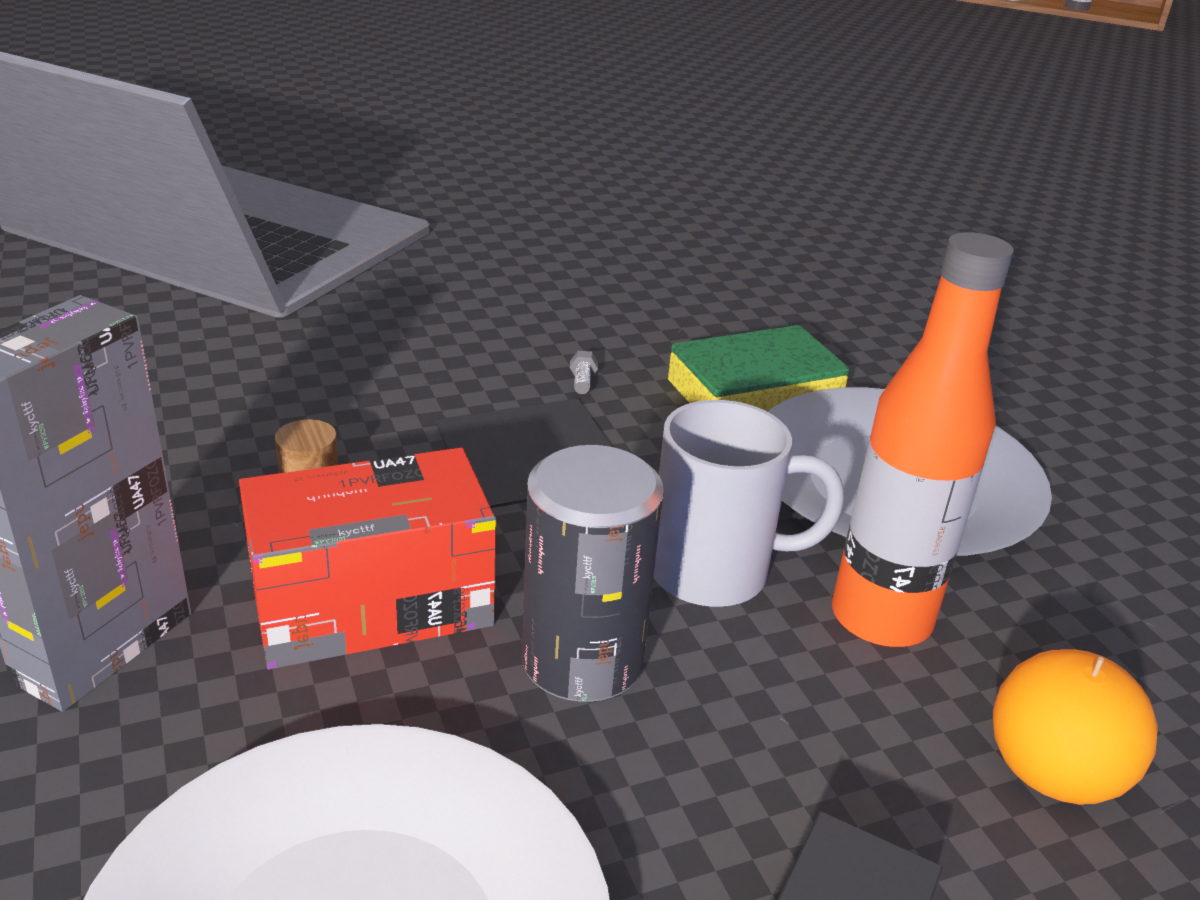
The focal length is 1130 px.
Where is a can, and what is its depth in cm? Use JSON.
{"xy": [589, 570], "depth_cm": 53.7}
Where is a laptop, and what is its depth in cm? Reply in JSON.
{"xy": [171, 195], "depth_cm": 84.9}
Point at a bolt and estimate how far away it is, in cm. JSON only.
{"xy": [583, 370], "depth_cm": 85.1}
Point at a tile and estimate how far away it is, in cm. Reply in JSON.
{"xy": [517, 443], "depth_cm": 78.5}
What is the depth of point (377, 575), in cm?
58.5
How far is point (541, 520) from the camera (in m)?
0.535
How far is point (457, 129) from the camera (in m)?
1.343
